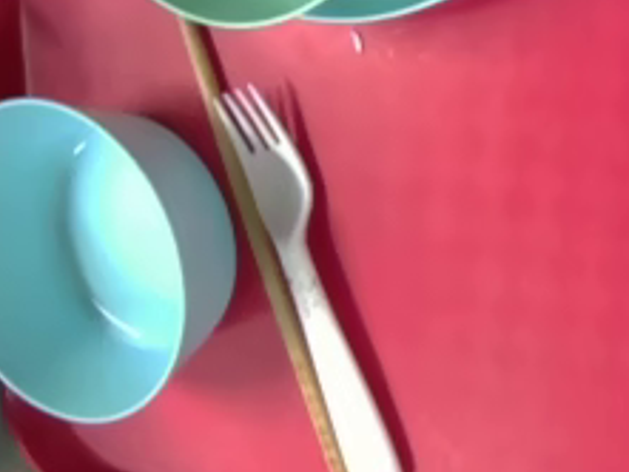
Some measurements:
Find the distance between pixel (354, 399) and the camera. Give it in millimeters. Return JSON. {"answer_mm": 340}
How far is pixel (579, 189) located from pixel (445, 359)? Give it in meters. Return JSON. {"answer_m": 0.080}
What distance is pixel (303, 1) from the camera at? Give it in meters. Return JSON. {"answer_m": 0.290}
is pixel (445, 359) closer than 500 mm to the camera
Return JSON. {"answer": true}
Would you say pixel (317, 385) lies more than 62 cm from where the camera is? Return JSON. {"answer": false}
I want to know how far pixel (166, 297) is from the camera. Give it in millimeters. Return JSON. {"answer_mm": 382}
